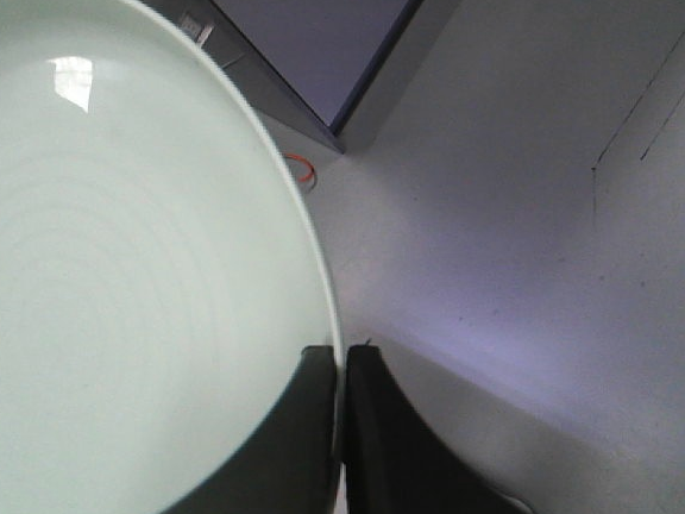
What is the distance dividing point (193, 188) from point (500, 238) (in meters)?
1.046

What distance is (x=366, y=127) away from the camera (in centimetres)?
132.9

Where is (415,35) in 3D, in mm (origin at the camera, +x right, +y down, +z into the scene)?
(160, -488, 1279)

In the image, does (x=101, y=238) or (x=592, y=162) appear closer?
(x=101, y=238)

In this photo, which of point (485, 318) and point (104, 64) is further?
point (485, 318)

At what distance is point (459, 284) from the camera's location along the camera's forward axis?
1.138 meters

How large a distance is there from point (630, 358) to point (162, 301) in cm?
100.2

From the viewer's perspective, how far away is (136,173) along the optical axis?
0.496ft

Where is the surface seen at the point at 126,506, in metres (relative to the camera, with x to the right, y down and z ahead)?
(-0.056, 0.065, 0.156)

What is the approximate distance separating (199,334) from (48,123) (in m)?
0.071

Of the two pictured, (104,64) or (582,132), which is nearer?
(104,64)

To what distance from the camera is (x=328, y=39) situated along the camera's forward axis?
1013mm

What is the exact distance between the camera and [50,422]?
0.164 meters

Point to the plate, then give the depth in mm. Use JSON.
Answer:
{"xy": [117, 286], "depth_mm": 155}

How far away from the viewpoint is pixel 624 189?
1069mm

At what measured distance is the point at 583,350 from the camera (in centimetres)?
102.1

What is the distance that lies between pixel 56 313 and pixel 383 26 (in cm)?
106.7

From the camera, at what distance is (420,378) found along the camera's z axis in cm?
111.0
